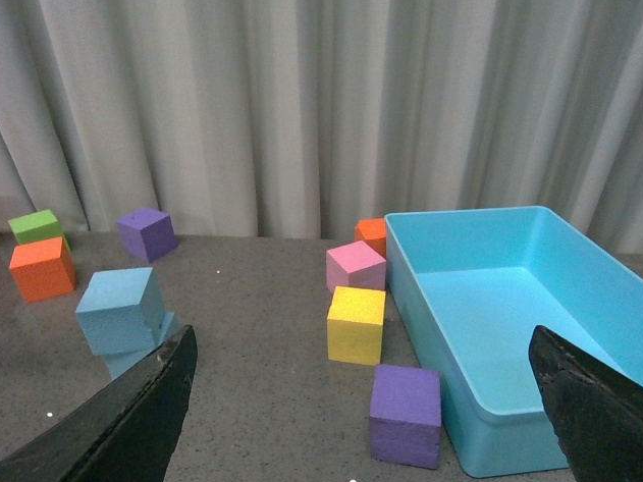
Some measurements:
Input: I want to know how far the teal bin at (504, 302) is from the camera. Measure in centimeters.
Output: 54.9
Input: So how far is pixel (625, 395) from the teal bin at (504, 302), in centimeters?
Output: 51.7
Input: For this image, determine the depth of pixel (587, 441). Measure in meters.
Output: 0.080
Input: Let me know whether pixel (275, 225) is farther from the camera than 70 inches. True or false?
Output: False.
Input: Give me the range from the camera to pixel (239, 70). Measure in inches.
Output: 23.9
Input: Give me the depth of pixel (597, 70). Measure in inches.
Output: 23.4
